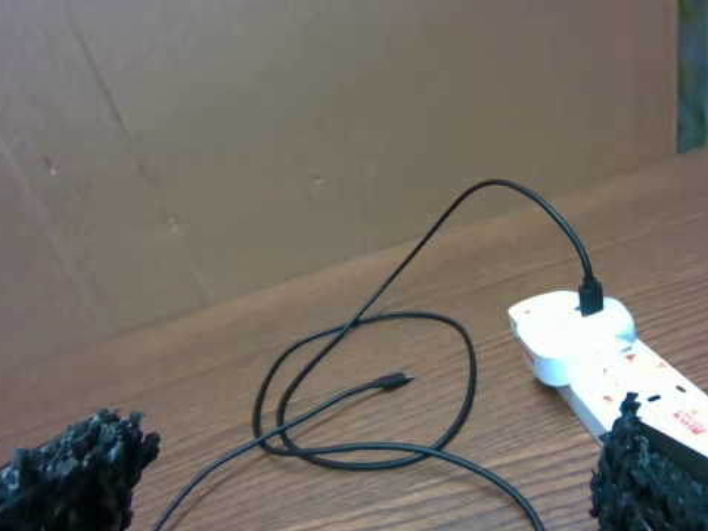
1. Distance of the spot at pixel x=2, y=254 from the lens, in millimeters? Just the number.
604
2. Distance of the spot at pixel x=264, y=185 from the lens, in millimeters? Just the number.
594
3. Distance of the spot at pixel x=291, y=424 from the lens, in millimeters? Just the number.
372
4. Distance of the spot at pixel x=602, y=388 from the lens, in millimeters? Just the number.
283
5. Distance of the spot at pixel x=165, y=70 from the lens, in millimeters? Just the number.
537
6. Distance of the spot at pixel x=562, y=480 from the lens, in millimeters? Just the number.
267
